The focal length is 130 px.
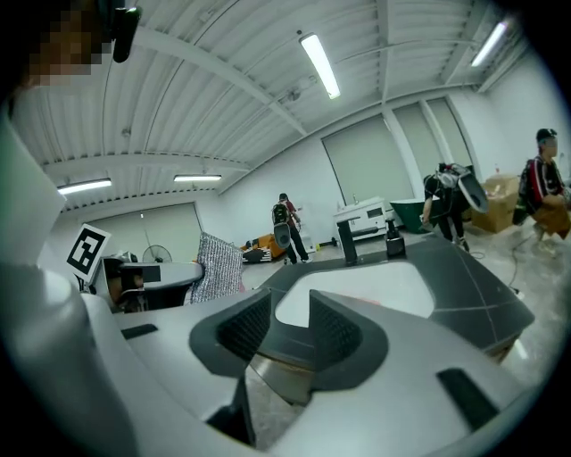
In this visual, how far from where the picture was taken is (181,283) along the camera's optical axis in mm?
130

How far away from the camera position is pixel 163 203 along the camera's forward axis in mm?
3078

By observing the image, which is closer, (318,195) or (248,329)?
(248,329)

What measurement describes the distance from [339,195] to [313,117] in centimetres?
179.1

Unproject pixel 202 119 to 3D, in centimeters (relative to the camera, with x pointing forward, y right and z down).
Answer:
(151.0, -126.4, -160.8)

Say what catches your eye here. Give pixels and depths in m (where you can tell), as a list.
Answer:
- sink (375, 287)
- scrubber (218, 267): 0.186 m

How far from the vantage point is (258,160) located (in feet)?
11.278

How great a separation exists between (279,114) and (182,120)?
1.516m

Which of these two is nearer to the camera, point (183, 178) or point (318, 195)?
point (183, 178)

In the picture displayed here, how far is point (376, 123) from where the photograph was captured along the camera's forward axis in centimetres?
216.9

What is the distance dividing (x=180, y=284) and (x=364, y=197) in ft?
10.441

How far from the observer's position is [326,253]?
2.788 metres

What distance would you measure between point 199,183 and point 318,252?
392.5 centimetres

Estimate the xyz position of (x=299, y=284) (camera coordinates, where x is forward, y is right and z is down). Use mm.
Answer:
(524, 52, 235)

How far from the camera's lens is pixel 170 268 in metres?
0.126

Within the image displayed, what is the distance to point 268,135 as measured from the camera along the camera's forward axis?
8.446 feet

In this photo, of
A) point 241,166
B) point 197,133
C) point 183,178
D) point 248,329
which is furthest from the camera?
point 241,166

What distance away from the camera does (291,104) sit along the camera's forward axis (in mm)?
1866
